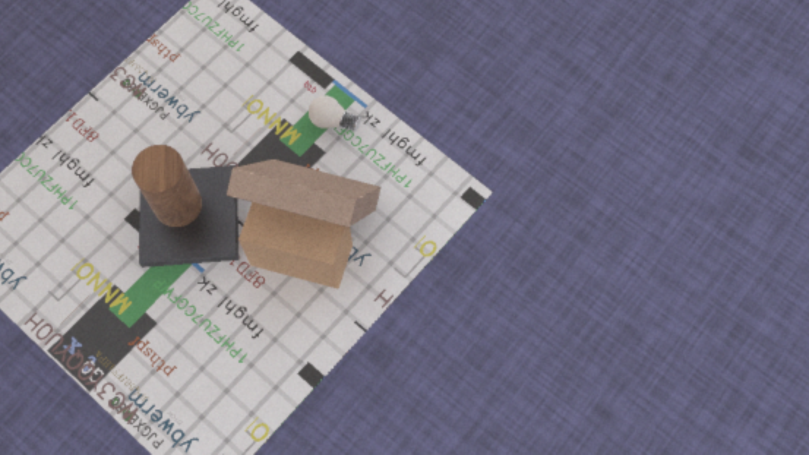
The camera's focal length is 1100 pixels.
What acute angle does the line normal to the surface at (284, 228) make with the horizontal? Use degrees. 90 degrees
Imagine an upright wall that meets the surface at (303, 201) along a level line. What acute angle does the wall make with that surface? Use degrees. 62 degrees
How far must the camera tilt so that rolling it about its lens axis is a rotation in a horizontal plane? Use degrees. 20 degrees
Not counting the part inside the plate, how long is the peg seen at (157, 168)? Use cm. 6.5 cm
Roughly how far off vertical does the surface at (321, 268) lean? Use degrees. 1 degree
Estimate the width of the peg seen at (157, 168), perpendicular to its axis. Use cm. 3.4 cm
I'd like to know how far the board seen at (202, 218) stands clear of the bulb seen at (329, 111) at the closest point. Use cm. 6.3 cm
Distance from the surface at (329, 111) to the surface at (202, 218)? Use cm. 11.7 cm
